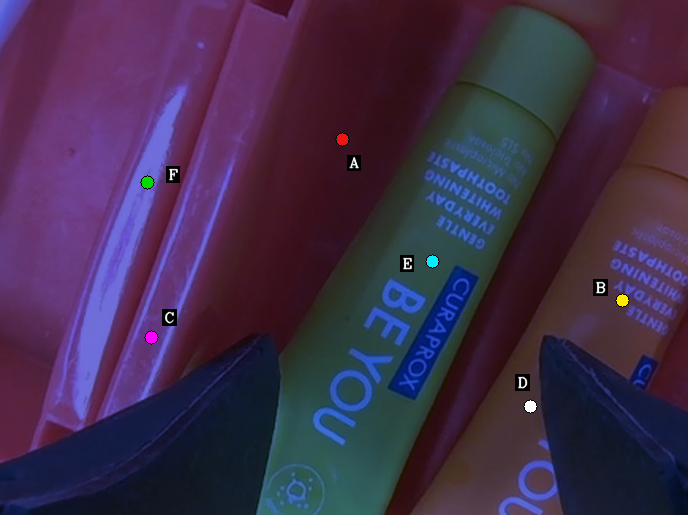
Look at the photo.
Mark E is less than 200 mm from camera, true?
Yes
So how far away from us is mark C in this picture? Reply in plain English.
Seen from the camera, mark C lies at a depth of 123 mm.
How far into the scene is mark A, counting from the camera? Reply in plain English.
In camera coordinates, mark A has a depth of 184 mm.
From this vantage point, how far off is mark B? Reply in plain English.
In camera coordinates, mark B has a depth of 144 mm.
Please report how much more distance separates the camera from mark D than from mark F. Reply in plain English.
The offset in depth of mark D relative to mark F is 28 mm.
